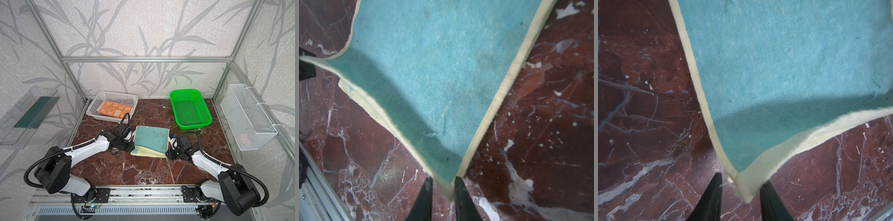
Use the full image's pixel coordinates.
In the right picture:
Question: How far from point (658, 128) is the towel near (794, 76)?
Answer: 152 mm

Question: Please tell me whether point (636, 38) or the towel near (794, 76) is farther from the camera.
Answer: The towel near (794, 76)

Question: Please tell me whether point (880, 9) or point (654, 209) is farther from the camera.
Answer: Point (880, 9)

Question: ok so point (823, 139) and point (717, 23), which one is further away from the camera in this shot
Answer: Point (823, 139)

Question: Taking 47 mm as the threshold, is point (598, 139) beyond it from the camera? True or false?
Answer: True

